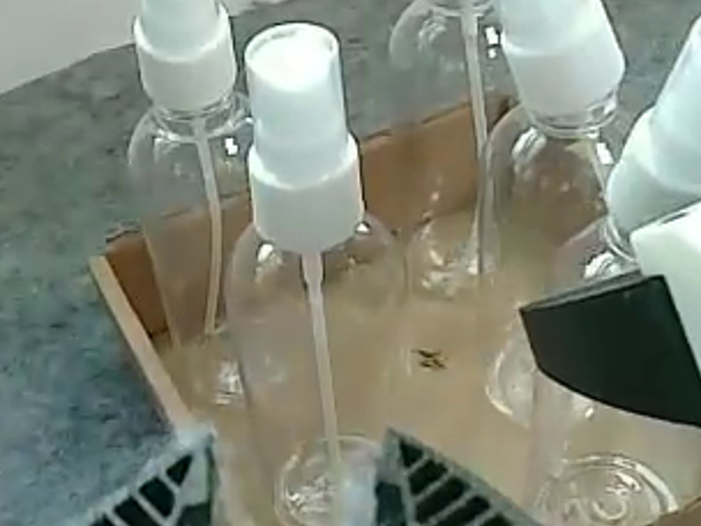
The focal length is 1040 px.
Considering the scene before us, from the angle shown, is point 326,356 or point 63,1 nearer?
point 326,356

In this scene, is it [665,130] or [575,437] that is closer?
[665,130]

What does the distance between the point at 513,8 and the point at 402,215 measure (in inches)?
5.50

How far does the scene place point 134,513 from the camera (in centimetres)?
11.2

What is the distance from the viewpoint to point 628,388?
6.55 inches

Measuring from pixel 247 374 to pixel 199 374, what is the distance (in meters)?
0.078

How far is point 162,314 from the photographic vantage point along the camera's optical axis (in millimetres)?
321

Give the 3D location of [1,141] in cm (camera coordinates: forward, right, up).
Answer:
(42.0, -14.3, 5.0)

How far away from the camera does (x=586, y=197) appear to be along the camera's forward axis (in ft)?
0.796

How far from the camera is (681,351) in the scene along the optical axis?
0.156 meters

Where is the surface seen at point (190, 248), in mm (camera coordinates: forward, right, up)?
(274, -43, 4)

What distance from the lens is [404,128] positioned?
32.1cm

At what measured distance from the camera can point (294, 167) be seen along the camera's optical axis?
7.72 inches

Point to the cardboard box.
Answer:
[139,310]

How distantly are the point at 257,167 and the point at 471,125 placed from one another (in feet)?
0.387

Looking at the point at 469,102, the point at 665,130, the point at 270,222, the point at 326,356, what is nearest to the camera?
the point at 665,130

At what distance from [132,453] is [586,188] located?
5.83 inches

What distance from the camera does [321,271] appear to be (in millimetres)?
216
